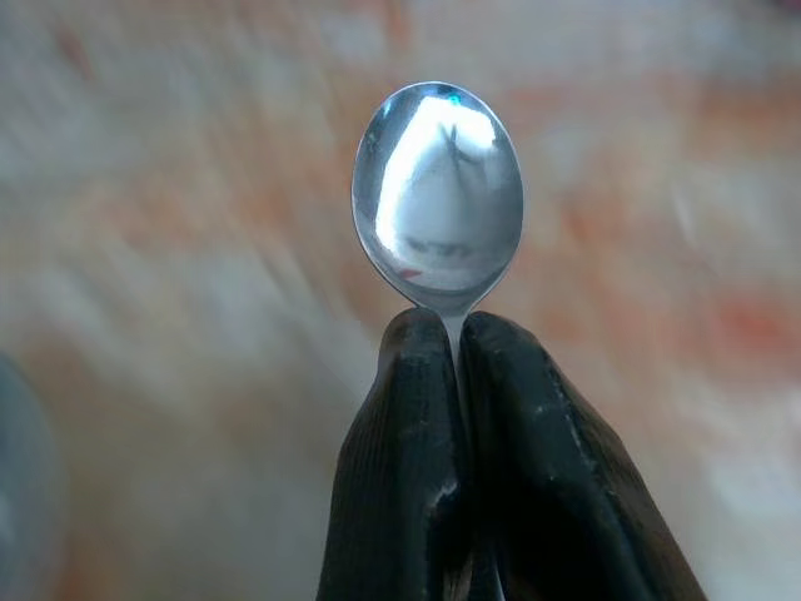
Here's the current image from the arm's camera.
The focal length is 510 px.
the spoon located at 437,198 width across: 4.2 centimetres
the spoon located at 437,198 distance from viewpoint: 12.0 centimetres
